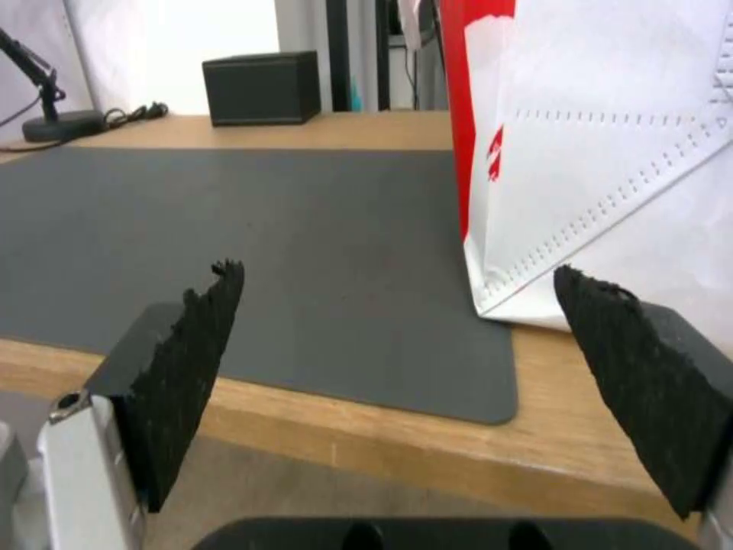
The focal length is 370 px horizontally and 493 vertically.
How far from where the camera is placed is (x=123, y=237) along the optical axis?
38.4 cm

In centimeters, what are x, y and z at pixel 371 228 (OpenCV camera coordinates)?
(0.4, -3.6, 36.4)

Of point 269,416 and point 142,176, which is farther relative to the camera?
point 142,176

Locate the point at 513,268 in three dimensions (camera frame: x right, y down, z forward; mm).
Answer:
(91, -4, 232)

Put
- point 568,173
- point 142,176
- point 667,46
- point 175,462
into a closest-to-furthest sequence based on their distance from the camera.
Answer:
point 175,462
point 667,46
point 568,173
point 142,176

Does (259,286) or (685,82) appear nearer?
(685,82)

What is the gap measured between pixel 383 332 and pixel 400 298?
3.5cm

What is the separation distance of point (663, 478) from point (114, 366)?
0.401 feet

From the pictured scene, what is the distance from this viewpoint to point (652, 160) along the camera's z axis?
18.2 centimetres

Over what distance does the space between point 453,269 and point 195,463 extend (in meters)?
1.192

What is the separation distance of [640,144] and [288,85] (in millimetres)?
640

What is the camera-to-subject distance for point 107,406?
6.9cm

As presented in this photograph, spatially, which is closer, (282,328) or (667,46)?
(667,46)

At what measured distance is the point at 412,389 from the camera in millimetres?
213

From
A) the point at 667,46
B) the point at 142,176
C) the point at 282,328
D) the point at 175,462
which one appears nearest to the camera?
the point at 175,462

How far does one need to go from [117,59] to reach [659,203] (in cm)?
112.6

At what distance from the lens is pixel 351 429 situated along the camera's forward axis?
0.646ft

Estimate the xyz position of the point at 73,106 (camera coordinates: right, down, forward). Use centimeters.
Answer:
(-75.5, -33.1, 94.6)

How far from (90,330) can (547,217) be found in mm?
318

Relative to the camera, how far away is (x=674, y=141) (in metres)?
0.176

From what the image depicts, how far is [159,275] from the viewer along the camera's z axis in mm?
324

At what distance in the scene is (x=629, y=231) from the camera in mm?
196

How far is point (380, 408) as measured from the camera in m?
0.205
